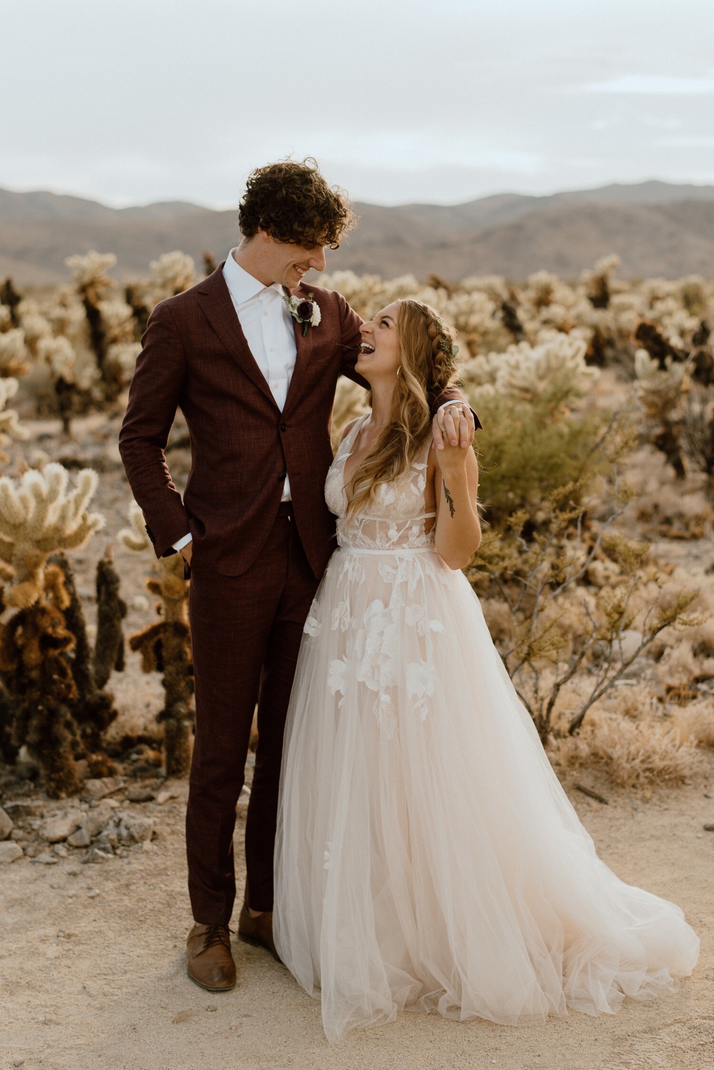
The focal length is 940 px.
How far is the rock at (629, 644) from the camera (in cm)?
643.8
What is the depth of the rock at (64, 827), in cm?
428.5
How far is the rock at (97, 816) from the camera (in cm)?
432.0
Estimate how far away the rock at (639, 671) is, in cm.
597.7
